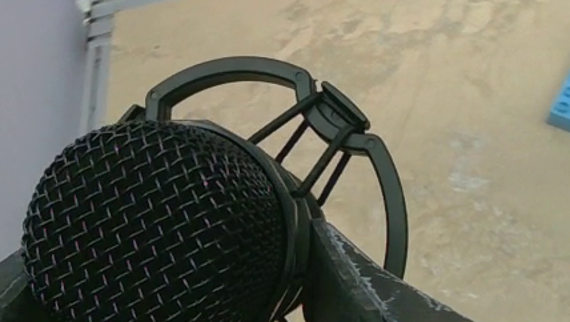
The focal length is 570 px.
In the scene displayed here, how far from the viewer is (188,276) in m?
0.098

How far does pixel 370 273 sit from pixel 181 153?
0.040 metres

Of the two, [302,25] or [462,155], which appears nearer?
[462,155]

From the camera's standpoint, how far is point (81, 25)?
0.707 metres

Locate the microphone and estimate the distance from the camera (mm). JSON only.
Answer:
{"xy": [155, 232], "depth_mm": 99}

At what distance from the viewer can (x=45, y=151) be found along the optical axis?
594 millimetres

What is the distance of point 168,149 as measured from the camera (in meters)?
0.103

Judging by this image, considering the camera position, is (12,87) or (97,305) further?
(12,87)

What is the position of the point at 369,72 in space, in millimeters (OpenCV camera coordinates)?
(81, -87, 569)

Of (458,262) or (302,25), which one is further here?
(302,25)

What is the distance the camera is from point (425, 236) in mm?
489

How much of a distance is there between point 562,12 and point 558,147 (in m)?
0.142

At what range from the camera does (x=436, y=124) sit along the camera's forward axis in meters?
0.530

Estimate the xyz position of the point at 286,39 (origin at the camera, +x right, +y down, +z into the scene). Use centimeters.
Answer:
(0.1, -13.0, 60.8)

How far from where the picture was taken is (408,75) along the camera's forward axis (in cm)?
55.8

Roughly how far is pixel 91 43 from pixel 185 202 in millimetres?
649

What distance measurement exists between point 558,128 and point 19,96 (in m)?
0.508

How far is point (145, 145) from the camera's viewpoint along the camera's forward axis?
0.339ft
